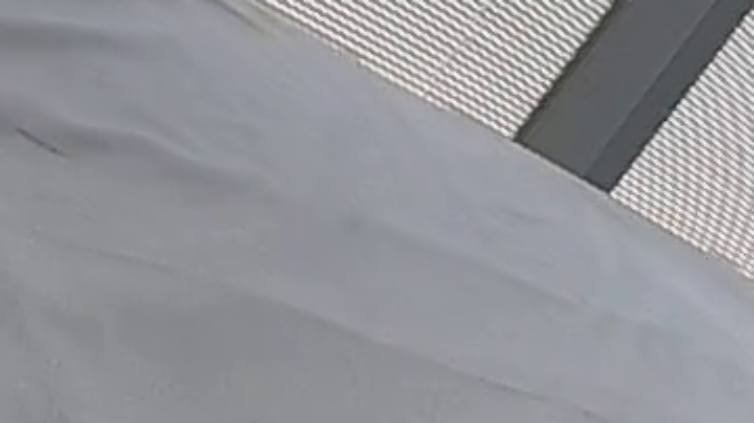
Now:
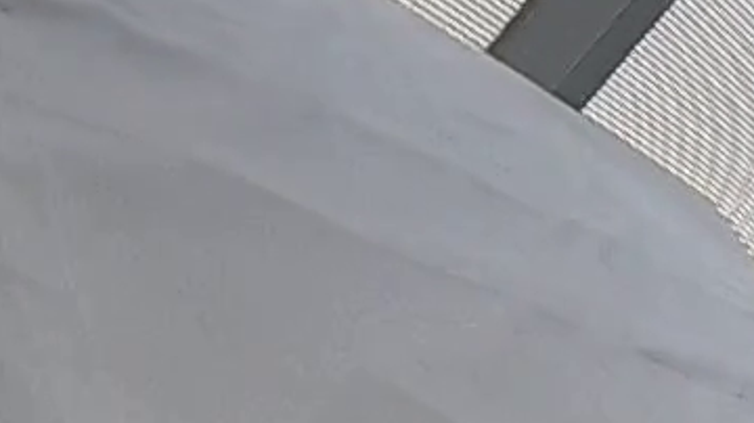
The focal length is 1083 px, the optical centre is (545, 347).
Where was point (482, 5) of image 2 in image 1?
[510, 86]
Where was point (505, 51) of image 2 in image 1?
[534, 136]
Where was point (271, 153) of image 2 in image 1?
[315, 276]
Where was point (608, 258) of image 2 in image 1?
[647, 348]
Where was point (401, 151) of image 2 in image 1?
[439, 258]
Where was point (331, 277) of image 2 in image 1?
[382, 400]
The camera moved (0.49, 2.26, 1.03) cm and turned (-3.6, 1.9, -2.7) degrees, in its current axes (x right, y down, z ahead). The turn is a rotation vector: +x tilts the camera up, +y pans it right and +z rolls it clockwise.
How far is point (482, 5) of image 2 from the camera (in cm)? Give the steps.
Same point in image 1: (510, 86)
Lens distortion: too large to triangulate
Depth: about 149.6 cm
